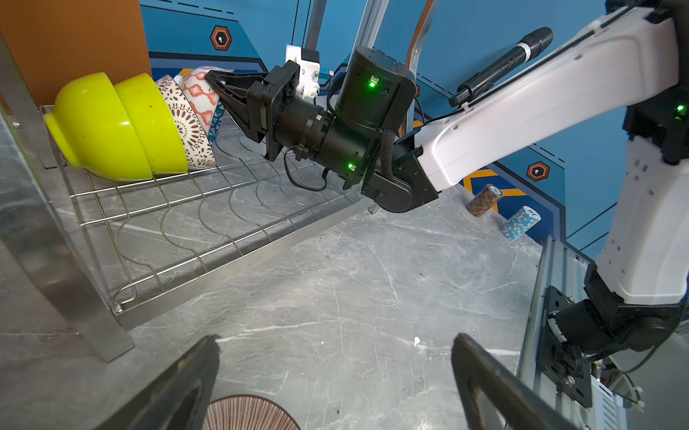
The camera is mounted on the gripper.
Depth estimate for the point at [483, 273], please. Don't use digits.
Four hundred forty-seven millimetres.

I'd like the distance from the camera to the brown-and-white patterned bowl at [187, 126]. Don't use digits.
Two hundred seventy-five millimetres.

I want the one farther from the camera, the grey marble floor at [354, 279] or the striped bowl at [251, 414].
The grey marble floor.

